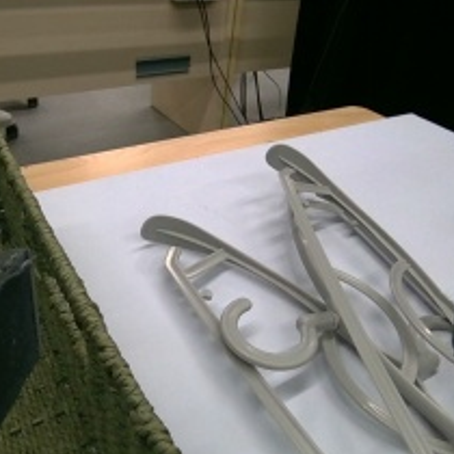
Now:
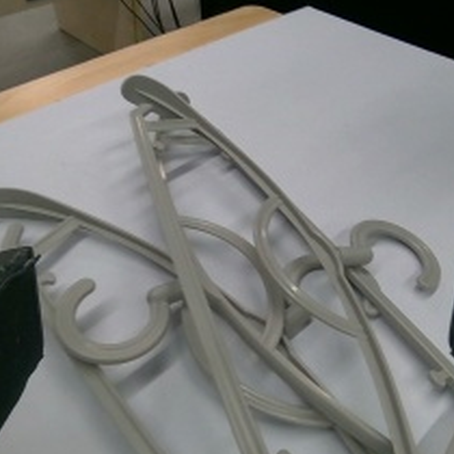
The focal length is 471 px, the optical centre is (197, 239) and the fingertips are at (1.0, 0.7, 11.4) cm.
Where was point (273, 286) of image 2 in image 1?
[407, 335]
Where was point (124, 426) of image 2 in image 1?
[283, 423]
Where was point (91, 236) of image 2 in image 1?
[234, 269]
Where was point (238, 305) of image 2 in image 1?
[375, 345]
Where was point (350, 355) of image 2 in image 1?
out of view
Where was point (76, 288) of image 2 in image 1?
[238, 304]
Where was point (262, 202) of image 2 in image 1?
[385, 265]
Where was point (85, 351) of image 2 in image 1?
[250, 354]
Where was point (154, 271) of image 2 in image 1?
[290, 305]
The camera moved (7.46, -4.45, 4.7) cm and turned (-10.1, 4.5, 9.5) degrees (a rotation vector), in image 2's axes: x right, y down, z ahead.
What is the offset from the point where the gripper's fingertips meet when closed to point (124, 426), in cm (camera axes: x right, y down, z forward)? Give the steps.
In image 1: (283, 423)
Lens distortion: small
Corrected for the turn = (283, 423) rotated by (10.1, -4.5, -9.5) degrees = (263, 319)
Disparity in x = 263 - 124 = 139 px
Pixels from centre = 263 - 197 = 66 px
Depth = (focal length × move right - pixels from centre × move ahead) / disparity = (471 × 7.46 - 66 × 4.7) / 139 = (3513.66 - 310.2) / 139 = 3203.46 / 139 = 23.0 cm
Right of the camera = (x - centre x) × depth / focal length = (124 - 197) × 23.0 / 471 = -3.6 cm
Down from the camera = (y - centre y) × depth / focal length = (426 - 239) × 23.0 / 471 = 9.1 cm
From the fingertips = (right, down, depth) - fingertips = (-3.6, 9.1, 23.0) - (1.0, 0.7, 11.4) = (-4.6, 8.4, 11.6) cm
Between the fingers? no
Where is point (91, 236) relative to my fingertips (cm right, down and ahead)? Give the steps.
In image 1: (234, 269)
Lens distortion: small
Corrected for the turn = (234, 269) rotated by (10.1, -4.5, -9.5) degrees = (195, 183)
Disparity in x = 195 - 91 = 104 px
Pixels from centre = 195 - 197 = -2 px
Depth = (focal length × move right - pixels from centre × move ahead) / disparity = (471 × 7.46 - (-2) × 4.7) / 104 = (3513.66 - (-9.4)) / 104 = 3523.06 / 104 = 33.9 cm
Right of the camera = (x - centre x) × depth / focal length = (91 - 197) × 33.9 / 471 = -7.6 cm
Down from the camera = (y - centre y) × depth / focal length = (236 - 239) × 33.9 / 471 = -0.2 cm
From the fingertips = (right, down, depth) - fingertips = (-7.6, -0.2, 33.9) - (1.0, 0.7, 11.4) = (-8.6, -0.9, 22.5) cm
Between the fingers? no
